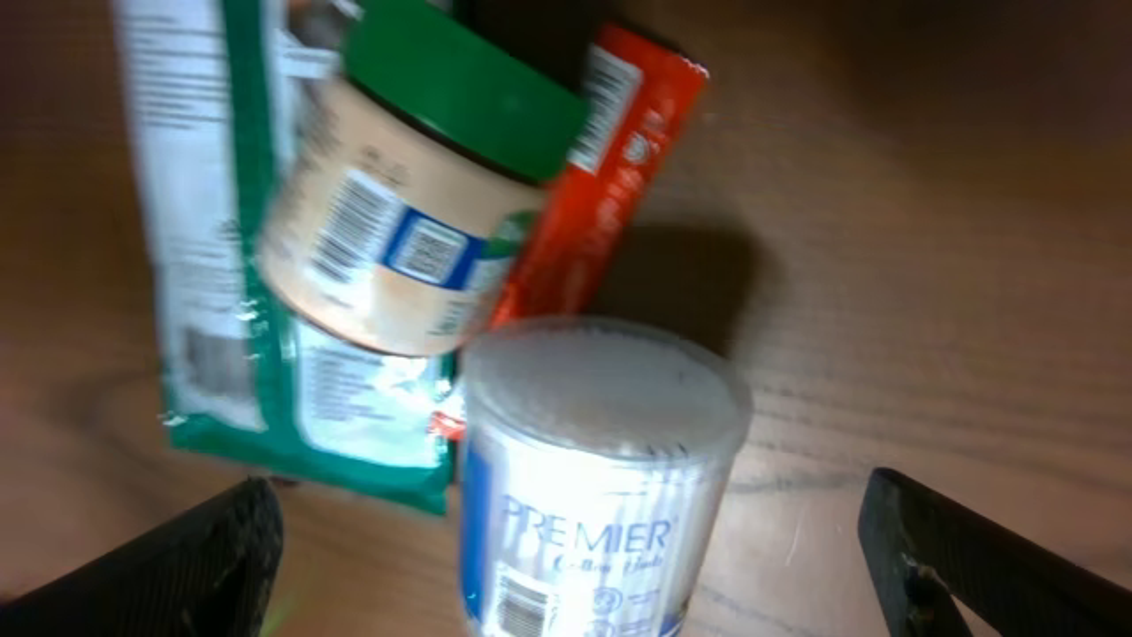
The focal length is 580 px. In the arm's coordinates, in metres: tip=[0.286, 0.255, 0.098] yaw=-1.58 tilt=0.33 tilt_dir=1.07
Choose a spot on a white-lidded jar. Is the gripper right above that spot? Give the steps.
White-lidded jar: at (611, 407)
Spot straight below the gripper: (625, 394)
Gap right in the image ≈ -0.003 m
Gap up in the image ≈ -0.003 m
Image right, in the arm's axes = (cos(yaw), sin(yaw)) = (cos(-1.58), sin(-1.58)) = (-0.009, -1.000)
Image up, in the arm's axes = (-sin(yaw), cos(yaw)) = (1.000, -0.009)
Move = gap right · image right + gap up · image up = -0.003 · (-0.009, -1.000) + (-0.003) · (1.000, -0.009) = (-0.003, 0.003) m
Target = tip + move = (0.286, 0.255) + (-0.003, 0.003) = (0.283, 0.258) m
Length of the move = √((-0.003)² + 0.003²) = 0.004 m
Lined up (within 0.02 m)? 0.004 < 0.02, so yes
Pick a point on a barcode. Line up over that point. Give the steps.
Barcode: at (611, 85)
Spot straight below the gripper: (625, 394)
Gap right in the image ≈ -0.015 m
Gap up in the image ≈ 0.079 m
Image right, in the arm's axes = (cos(yaw), sin(yaw)) = (cos(-1.58), sin(-1.58)) = (-0.009, -1.000)
Image up, in the arm's axes = (-sin(yaw), cos(yaw)) = (1.000, -0.009)
Move = gap right · image right + gap up · image up = -0.015 · (-0.009, -1.000) + 0.079 · (1.000, -0.009) = (0.079, 0.014) m
Target = tip + move = (0.286, 0.255) + (0.079, 0.014) = (0.365, 0.269) m
Length of the move = √(0.079² + 0.014²) = 0.080 m
Lined up already (within 0.02 m)? 0.080 ≥ 0.02, so no
